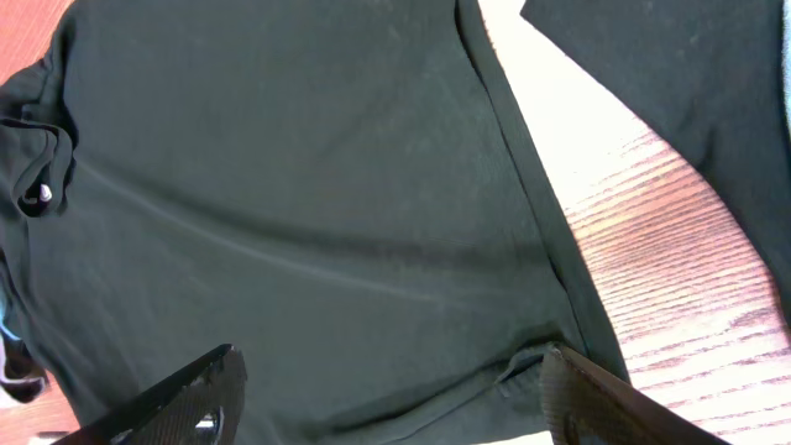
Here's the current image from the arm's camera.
Prompt: Current distance from fingertips to the black garment at (300,211)? Give it in cm. Digits only.
Response: 20.0

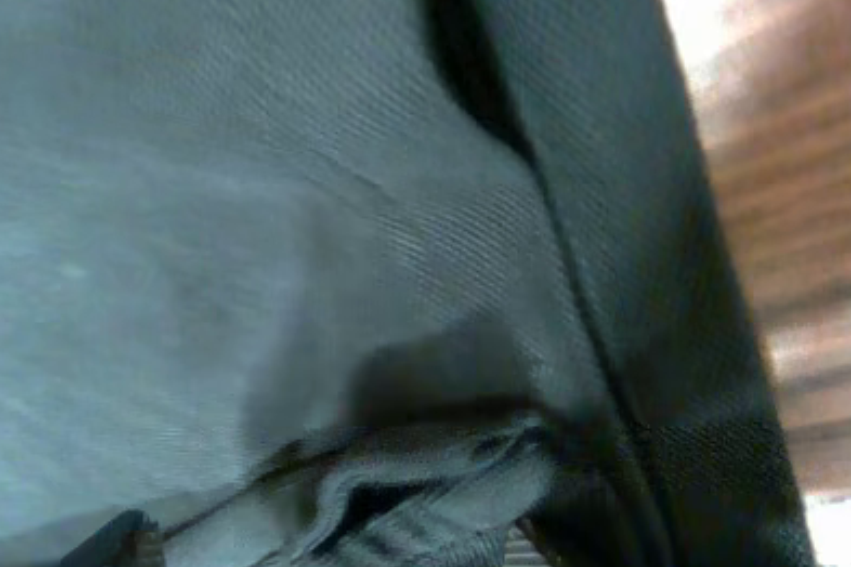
Prompt: Current distance from fingertips to the black garment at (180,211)? Give it in cm. Digits only.
Response: 5.0

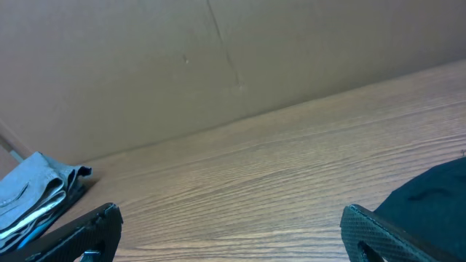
Prompt: Current distance from fingertips to the black fabric at (423,207)? Give it in cm. Digits only.
Response: 26.2

